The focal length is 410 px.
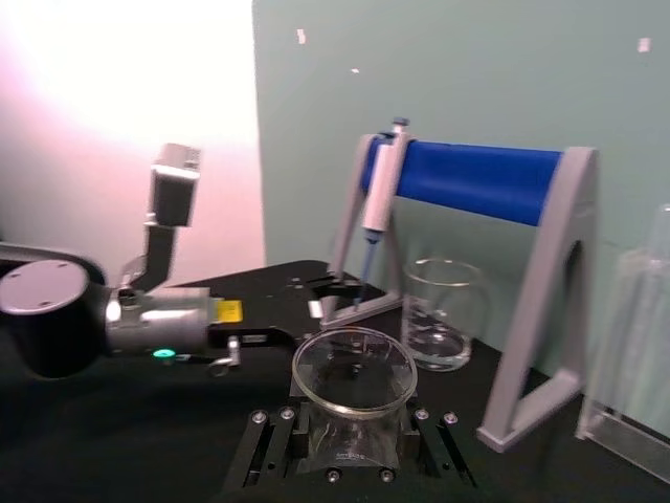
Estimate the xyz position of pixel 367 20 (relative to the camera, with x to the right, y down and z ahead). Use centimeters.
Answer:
(5.7, -36.7, 64.9)

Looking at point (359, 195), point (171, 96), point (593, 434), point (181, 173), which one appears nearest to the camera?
point (181, 173)

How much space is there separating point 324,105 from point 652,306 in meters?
0.610

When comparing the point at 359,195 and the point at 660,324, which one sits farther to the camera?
the point at 359,195

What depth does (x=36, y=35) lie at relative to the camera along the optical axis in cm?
76.9

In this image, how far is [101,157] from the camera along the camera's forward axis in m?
0.880

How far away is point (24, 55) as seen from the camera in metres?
0.769

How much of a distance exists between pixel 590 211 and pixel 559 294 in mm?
132

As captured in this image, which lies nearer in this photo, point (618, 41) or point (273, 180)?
point (618, 41)

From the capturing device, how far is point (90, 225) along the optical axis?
0.909 m

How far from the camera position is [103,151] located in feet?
2.879

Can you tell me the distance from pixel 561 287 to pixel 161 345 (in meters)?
0.406

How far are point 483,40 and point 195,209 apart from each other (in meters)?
0.748

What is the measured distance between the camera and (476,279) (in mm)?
471

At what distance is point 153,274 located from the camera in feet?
1.036

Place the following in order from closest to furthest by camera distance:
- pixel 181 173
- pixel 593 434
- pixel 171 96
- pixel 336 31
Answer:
pixel 181 173, pixel 593 434, pixel 336 31, pixel 171 96

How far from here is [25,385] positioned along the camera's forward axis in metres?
0.462

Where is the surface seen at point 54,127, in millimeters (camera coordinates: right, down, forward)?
(-561, -252, 826)

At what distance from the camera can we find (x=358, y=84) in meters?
0.694

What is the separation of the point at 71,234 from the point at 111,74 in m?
0.350

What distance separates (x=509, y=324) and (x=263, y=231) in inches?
29.12

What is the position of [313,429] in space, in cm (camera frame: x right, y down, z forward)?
(-0.7, 6.4, 14.8)

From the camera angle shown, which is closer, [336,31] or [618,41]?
[618,41]
